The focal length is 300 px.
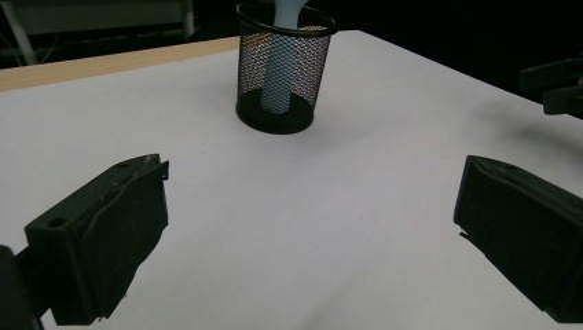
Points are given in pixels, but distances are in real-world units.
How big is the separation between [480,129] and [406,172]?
16.3cm

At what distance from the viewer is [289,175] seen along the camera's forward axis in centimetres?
25.1

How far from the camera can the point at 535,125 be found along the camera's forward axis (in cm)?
40.1

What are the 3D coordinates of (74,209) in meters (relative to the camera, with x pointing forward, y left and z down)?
(0.059, 0.043, 0.009)

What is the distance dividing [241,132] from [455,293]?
0.701 feet

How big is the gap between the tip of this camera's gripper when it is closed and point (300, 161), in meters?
0.155

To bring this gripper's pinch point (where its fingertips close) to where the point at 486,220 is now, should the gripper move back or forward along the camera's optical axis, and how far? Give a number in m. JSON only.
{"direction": "back", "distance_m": 0.031}

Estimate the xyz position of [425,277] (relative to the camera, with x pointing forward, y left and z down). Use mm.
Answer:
(197, -89, 74)

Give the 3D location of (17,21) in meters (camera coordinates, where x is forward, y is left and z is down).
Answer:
(1.171, 1.080, -0.567)

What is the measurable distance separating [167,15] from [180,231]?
1745 millimetres

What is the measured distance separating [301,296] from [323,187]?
95 mm

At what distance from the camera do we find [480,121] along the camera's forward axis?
15.03 inches

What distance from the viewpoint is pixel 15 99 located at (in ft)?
0.889

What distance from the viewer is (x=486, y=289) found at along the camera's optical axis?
7.75 inches

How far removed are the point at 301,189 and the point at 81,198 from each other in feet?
0.609

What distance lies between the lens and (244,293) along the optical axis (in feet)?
0.557

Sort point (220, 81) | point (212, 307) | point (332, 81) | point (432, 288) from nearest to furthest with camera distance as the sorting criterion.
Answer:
point (212, 307), point (432, 288), point (220, 81), point (332, 81)

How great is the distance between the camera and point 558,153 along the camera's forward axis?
351mm

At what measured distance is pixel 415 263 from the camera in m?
0.204

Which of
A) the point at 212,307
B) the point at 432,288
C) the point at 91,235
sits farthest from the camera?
the point at 432,288

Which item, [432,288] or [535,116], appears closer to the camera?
[432,288]

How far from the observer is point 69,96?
286mm

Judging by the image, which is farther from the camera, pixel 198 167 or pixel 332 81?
pixel 332 81

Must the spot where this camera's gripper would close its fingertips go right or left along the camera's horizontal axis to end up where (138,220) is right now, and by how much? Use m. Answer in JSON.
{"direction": "left", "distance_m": 0.048}

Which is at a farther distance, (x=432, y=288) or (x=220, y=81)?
(x=220, y=81)

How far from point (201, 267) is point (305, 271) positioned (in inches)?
2.50

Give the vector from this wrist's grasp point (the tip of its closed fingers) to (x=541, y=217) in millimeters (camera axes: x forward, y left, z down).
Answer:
(-45, -46, 10)
